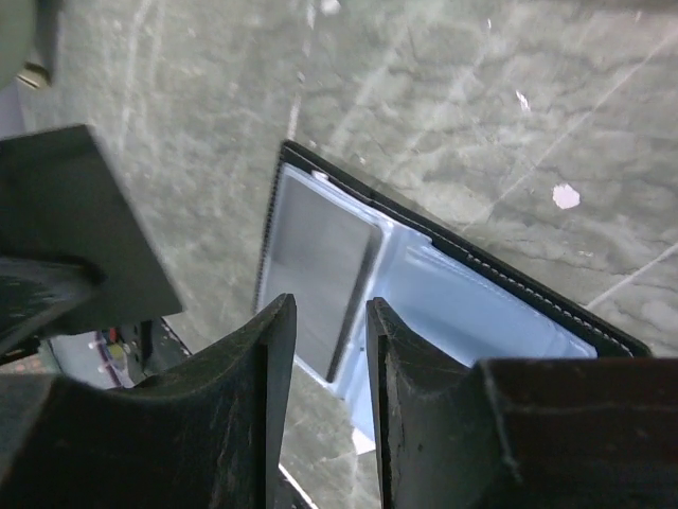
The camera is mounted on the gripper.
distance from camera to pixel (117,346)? approx. 43.1 centimeters
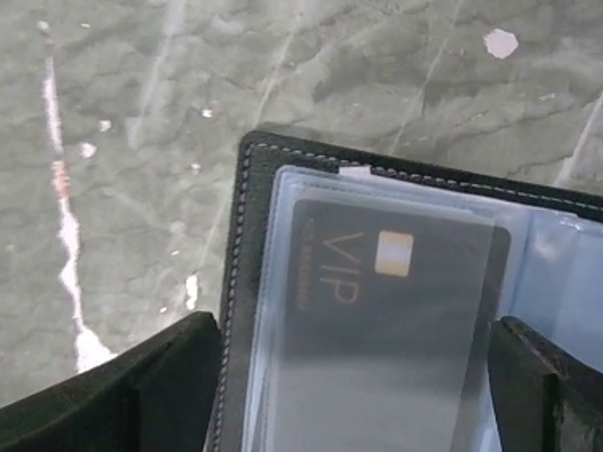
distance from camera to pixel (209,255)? approx. 17.8 centimeters
